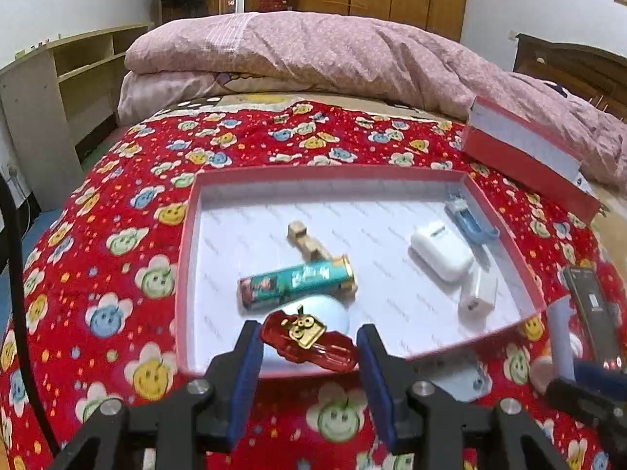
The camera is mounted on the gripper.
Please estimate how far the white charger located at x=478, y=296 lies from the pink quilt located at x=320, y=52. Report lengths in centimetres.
roughly 66.0 cm
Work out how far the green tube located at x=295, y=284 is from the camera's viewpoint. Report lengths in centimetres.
roughly 20.1 cm
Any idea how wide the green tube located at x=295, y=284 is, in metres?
roughly 0.023 m
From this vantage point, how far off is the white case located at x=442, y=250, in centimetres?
roughly 22.8 cm
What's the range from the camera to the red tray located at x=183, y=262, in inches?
roughly 7.6 in
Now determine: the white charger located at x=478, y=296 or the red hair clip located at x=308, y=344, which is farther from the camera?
the white charger
